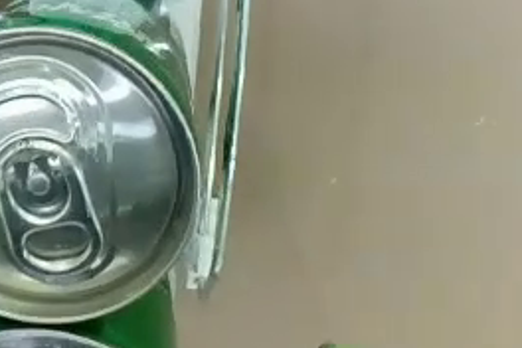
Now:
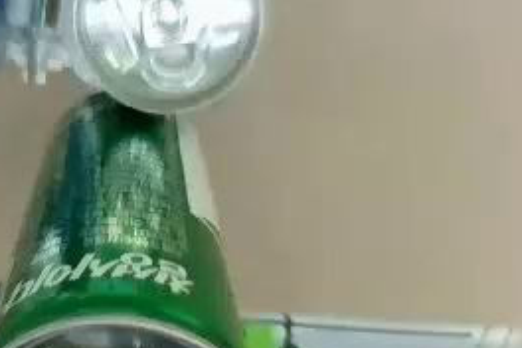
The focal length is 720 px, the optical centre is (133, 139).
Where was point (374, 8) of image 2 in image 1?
[420, 131]
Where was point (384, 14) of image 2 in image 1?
[433, 137]
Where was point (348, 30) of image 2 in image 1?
[387, 162]
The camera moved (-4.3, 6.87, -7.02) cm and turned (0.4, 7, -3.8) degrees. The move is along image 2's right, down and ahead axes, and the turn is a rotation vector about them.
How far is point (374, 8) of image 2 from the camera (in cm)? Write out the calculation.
Same point in image 1: (420, 131)
Lens distortion: too large to triangulate
Estimated depth ≈ 33.6 cm
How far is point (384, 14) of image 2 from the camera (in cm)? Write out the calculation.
Same point in image 1: (433, 137)
Lens distortion: too large to triangulate
Estimated depth ≈ 33.7 cm
